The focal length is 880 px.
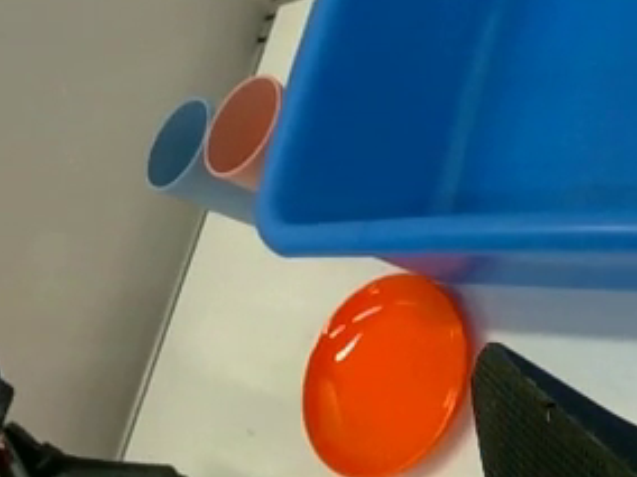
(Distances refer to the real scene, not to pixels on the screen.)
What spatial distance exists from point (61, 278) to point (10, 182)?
0.108 metres

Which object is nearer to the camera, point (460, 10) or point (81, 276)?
point (460, 10)

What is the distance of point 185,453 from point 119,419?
15.4 cm

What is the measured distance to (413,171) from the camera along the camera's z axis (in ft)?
2.105

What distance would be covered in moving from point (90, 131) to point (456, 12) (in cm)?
40.1

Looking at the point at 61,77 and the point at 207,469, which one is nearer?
the point at 207,469

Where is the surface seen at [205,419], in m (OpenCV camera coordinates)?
(-0.101, 0.161, 0.775)

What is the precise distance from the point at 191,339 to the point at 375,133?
0.320 m

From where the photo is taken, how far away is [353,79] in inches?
24.24

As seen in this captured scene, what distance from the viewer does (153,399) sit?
85.0cm

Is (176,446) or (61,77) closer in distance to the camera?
(176,446)

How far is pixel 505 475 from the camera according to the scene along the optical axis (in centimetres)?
12.8

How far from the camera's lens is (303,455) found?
67.0 centimetres

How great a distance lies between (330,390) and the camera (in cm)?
67.0

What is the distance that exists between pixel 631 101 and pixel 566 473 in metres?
0.518

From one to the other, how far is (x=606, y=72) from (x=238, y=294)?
1.244 feet

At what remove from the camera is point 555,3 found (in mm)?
661

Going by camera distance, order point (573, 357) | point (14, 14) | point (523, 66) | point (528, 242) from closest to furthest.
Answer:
point (528, 242)
point (573, 357)
point (523, 66)
point (14, 14)

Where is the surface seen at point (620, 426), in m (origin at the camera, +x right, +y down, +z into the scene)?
(0.036, 0.023, 0.107)

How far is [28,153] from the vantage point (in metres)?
0.842

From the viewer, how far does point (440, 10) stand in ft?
2.185

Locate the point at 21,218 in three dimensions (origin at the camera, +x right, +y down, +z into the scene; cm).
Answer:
(-28.8, -1.9, 83.7)

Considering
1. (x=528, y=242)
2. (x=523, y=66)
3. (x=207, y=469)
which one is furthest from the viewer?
(x=207, y=469)
